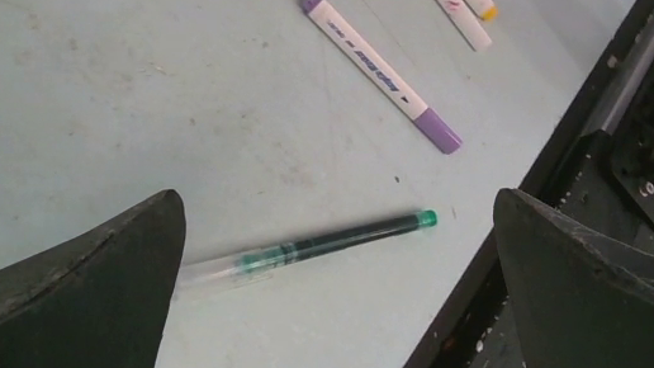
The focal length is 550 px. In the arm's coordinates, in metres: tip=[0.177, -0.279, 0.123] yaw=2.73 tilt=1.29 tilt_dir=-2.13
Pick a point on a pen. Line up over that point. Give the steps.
Pen: pixel (238, 265)
Spot straight below the gripper: (220, 259)
Offset right in the image ~ 0.007 m
Offset up in the image ~ -0.002 m
Image right, in the arm's axes = (cos(yaw), sin(yaw)) = (cos(2.73), sin(2.73)) = (-0.916, 0.400)
Image up, in the arm's axes = (-sin(yaw), cos(yaw)) = (-0.400, -0.916)
Move = offset right * image right + offset up * image up = 0.007 * (-0.916, 0.400) + (-0.002) * (-0.400, -0.916) = (-0.006, 0.005) m
New position = tip + move = (0.177, -0.279) + (-0.006, 0.005) = (0.171, -0.274) m
Distance to move = sqrt((-0.006)**2 + 0.005**2) = 0.008 m
Lined up before moving (within 0.02 m)? 0.008 < 0.02, so yes
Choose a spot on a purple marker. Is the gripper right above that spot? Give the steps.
Purple marker: pixel (321, 12)
Spot straight below the gripper: (220, 259)
Offset right in the image ~ 0.043 m
Offset up in the image ~ 0.139 m
Image right, in the arm's axes = (cos(yaw), sin(yaw)) = (cos(2.73), sin(2.73)) = (-0.916, 0.400)
Image up, in the arm's axes = (-sin(yaw), cos(yaw)) = (-0.400, -0.916)
Move = offset right * image right + offset up * image up = 0.043 * (-0.916, 0.400) + 0.139 * (-0.400, -0.916) = (-0.095, -0.110) m
New position = tip + move = (0.177, -0.279) + (-0.095, -0.110) = (0.082, -0.389) m
Distance to move = sqrt((-0.095)**2 + (-0.110)**2) = 0.145 m
Lined up (within 0.02 m)? 0.145 >= 0.02, so no
